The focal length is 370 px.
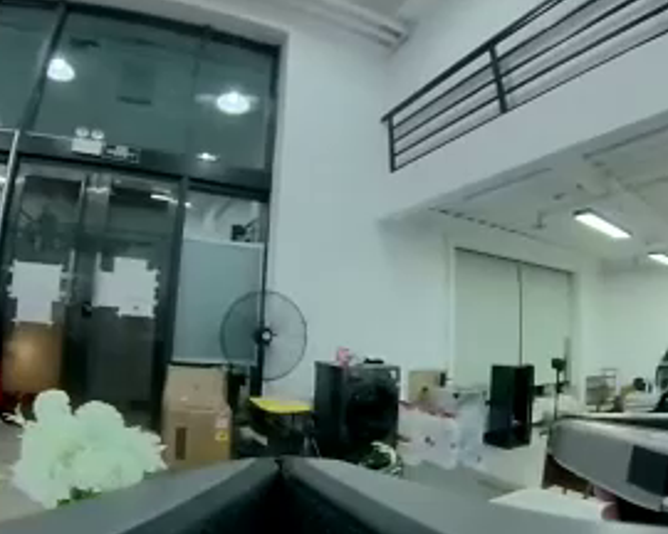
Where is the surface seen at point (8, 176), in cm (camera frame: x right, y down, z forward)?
(-306.2, -90.1, 275.2)

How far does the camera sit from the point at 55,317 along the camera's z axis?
2.915m

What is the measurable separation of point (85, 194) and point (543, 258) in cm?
679.4

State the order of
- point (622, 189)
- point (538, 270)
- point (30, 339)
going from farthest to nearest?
point (538, 270) > point (622, 189) > point (30, 339)

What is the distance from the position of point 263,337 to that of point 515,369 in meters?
3.546

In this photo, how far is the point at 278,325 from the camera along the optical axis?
3.767 metres

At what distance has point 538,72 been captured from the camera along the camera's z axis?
292.5 centimetres

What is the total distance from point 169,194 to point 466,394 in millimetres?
3985

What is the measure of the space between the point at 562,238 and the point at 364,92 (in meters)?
3.975

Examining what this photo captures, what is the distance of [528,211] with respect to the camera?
4739 mm

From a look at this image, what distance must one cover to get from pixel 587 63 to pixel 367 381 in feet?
10.383

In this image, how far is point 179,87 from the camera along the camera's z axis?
3833mm

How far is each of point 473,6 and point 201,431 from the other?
195.56 inches

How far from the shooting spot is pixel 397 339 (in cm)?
446.8

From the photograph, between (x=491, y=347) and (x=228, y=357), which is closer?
(x=228, y=357)

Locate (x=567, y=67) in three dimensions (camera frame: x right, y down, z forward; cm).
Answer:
(194.4, -160.7, 270.5)

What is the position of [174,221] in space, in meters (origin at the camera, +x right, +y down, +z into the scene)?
(-1.613, -0.478, 3.592)

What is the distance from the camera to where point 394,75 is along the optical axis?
15.803 ft

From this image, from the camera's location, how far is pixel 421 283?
476.6 centimetres

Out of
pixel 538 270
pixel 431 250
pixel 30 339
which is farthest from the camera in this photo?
pixel 538 270

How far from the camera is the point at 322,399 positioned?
3.343m

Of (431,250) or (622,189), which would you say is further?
(431,250)
